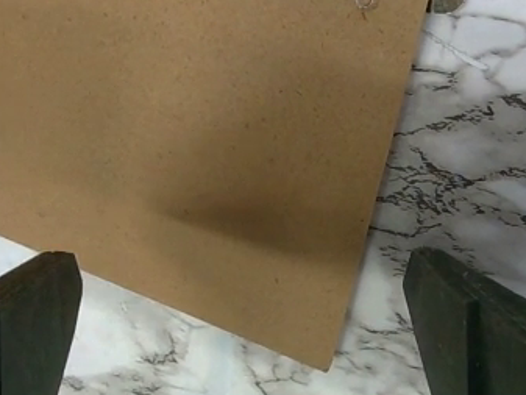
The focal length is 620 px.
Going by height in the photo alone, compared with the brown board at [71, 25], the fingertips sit lower.
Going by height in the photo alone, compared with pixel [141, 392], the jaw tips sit higher.
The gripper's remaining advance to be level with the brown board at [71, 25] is 54 mm.
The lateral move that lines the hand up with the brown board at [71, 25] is 45 mm left.
